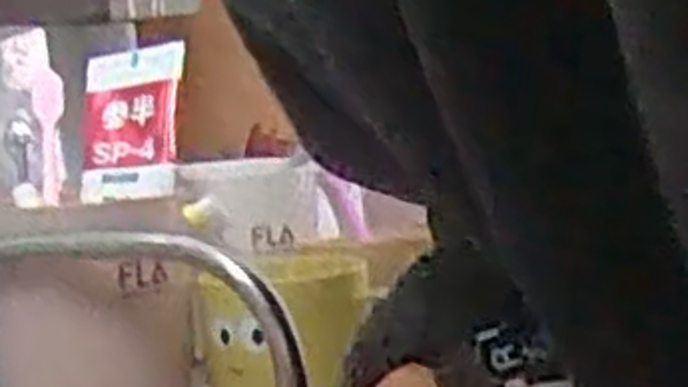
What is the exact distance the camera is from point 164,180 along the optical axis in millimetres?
574

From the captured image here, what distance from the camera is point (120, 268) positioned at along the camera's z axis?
1.671ft

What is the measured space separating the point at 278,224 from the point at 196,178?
0.170ft

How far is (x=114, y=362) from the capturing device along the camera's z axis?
0.504 meters

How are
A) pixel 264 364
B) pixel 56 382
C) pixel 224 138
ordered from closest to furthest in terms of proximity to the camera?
pixel 56 382 < pixel 264 364 < pixel 224 138

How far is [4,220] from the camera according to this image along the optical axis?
1.656 feet

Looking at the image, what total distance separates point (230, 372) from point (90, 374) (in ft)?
0.218

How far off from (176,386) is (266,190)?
13.4 centimetres

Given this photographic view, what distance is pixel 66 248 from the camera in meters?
0.492

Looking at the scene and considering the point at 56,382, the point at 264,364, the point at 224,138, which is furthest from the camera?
the point at 224,138

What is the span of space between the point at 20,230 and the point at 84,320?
42mm

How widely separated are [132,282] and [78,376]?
0.141 feet

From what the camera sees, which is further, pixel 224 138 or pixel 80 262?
pixel 224 138

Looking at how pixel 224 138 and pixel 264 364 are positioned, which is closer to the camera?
pixel 264 364

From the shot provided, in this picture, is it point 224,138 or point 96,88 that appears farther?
point 224,138

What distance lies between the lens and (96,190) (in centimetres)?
57.7

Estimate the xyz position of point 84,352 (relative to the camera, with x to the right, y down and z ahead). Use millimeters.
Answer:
(-100, 61, 497)

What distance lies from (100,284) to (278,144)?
0.318m

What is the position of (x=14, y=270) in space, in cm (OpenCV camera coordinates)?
(-12.5, 2.9, 49.0)

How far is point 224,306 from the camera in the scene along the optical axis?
540mm

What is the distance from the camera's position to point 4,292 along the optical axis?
491 millimetres

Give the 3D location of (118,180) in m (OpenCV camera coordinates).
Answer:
(-0.098, -0.006, 0.569)

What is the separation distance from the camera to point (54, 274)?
49.0 cm
